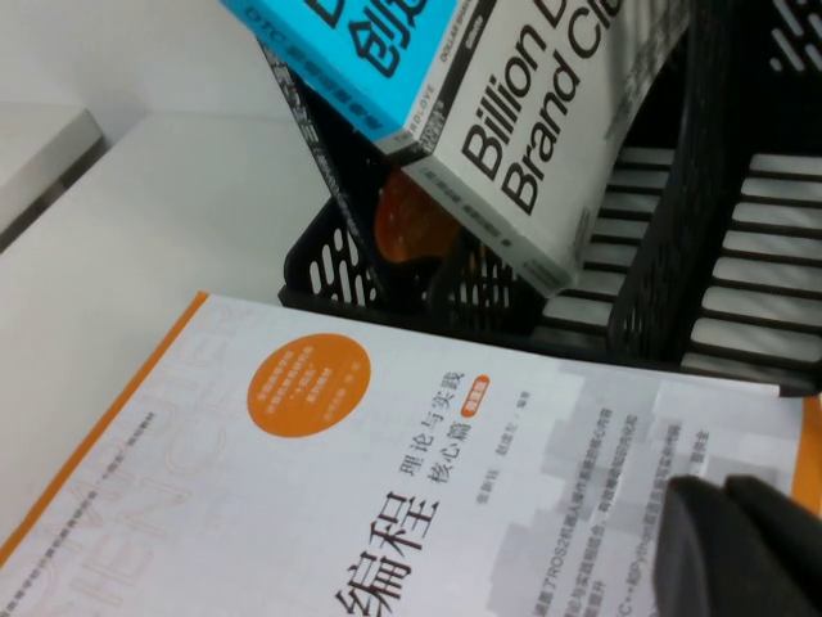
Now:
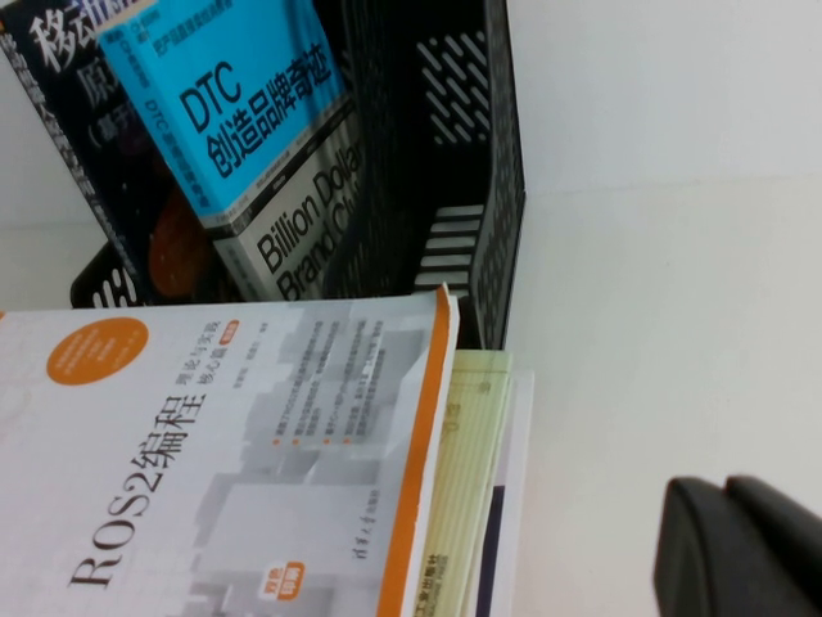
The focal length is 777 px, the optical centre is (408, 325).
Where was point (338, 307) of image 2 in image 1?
[636, 387]
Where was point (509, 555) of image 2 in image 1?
out of view
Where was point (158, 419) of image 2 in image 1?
[374, 529]
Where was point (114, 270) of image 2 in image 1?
[337, 231]
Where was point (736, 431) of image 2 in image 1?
out of view
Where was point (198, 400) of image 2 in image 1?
[428, 510]
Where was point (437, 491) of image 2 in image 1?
out of view
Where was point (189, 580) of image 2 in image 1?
out of view
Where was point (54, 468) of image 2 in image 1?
[242, 572]
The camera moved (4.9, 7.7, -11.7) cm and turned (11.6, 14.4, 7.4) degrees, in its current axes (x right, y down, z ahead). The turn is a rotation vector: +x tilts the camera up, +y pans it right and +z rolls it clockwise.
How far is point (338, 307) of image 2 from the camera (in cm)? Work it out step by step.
Same point in image 1: (636, 387)
Lens distortion: small
Without the rotation = (636, 387) rotated by (-11.6, -14.4, -7.4) degrees = (455, 527)
Parallax in y = 527 − 307 = 220 px
Pixels from centre = 527 − 325 = 202 px
Depth = (focal length × move down − pixels from centre × move ahead) / parallax = (777 × 7.7 − 202 × (-11.7)) / 220 = (5982.9 − (-2363.4)) / 220 = 8346.3 / 220 = 37.9 cm
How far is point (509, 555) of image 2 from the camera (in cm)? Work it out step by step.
Same point in image 1: out of view, so can't triangulate
Depth by eye ≈ 34.0 cm
